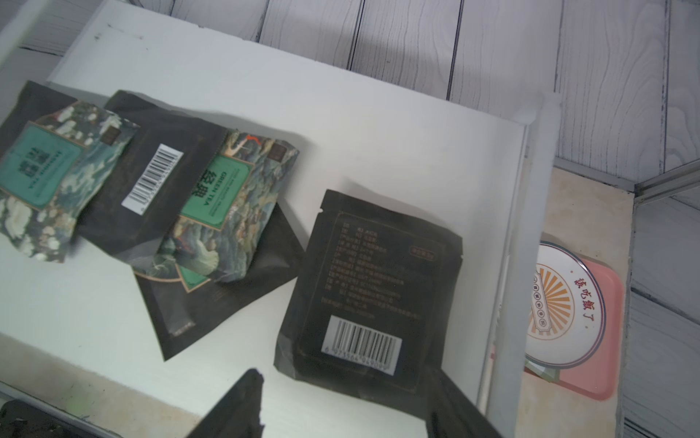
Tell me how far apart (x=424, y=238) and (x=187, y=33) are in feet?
0.651

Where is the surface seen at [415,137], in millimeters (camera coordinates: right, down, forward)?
(43, -54, 149)

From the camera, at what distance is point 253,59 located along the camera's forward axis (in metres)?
0.160

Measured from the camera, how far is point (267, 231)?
13.3cm

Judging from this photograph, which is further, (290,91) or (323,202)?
(290,91)

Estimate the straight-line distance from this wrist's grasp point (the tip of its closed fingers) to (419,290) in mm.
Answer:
53

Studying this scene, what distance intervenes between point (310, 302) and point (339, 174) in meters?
0.068

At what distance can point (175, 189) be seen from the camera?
128 mm

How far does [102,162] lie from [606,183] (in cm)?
76.9

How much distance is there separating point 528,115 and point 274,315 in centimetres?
17.6

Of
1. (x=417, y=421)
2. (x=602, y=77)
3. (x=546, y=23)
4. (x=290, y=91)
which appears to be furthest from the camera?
(x=602, y=77)

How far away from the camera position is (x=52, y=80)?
15.5cm

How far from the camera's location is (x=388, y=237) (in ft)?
0.428

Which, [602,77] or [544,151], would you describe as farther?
[602,77]

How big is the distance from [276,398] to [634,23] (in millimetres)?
556

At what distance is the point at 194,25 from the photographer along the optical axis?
16.6 centimetres

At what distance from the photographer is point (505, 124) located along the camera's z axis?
0.151 m

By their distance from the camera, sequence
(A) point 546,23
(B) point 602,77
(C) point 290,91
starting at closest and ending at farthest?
(C) point 290,91
(A) point 546,23
(B) point 602,77

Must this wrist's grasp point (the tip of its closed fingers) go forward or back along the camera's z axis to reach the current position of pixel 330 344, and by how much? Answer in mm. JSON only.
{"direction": "forward", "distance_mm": 24}

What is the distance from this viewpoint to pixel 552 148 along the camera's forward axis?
121 mm

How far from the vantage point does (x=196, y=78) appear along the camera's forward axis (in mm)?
156

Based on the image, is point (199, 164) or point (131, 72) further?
point (131, 72)

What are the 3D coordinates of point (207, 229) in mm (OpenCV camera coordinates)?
(-70, -2, 124)

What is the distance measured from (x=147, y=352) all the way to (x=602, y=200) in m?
0.730

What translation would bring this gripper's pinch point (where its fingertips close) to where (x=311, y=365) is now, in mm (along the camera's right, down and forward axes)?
(-17, 8, 22)

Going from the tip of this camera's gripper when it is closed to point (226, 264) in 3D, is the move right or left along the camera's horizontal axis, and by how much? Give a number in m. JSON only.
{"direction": "left", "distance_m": 0.059}

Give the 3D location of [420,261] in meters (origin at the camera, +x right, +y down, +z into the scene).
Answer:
(0.040, 0.014, 0.128)
